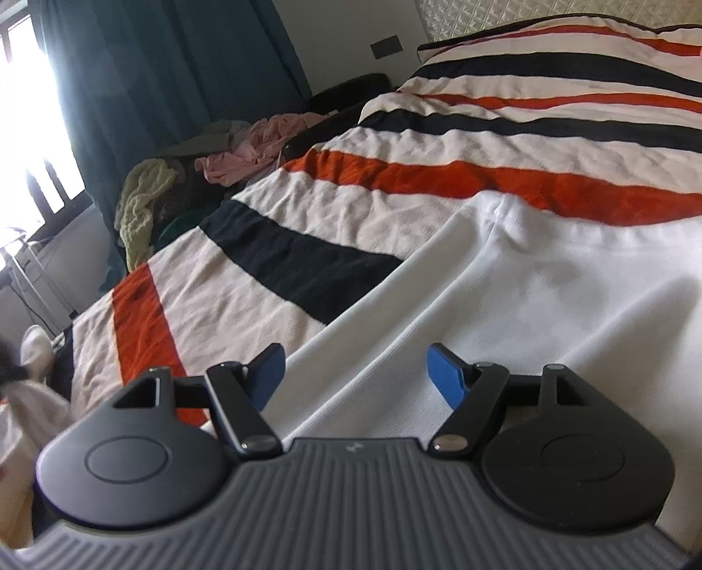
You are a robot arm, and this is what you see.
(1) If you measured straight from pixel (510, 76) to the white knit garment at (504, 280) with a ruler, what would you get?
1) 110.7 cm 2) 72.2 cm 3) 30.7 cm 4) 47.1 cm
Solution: 2)
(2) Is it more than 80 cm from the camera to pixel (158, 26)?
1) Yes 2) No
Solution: 1)
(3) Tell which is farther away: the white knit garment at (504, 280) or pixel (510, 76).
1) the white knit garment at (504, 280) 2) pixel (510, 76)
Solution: 2)
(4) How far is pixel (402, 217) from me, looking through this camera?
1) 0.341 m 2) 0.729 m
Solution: 1)
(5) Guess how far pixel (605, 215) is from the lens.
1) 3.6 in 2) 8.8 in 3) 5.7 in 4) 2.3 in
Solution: 2)
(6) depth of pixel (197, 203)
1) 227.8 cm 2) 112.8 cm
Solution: 2)
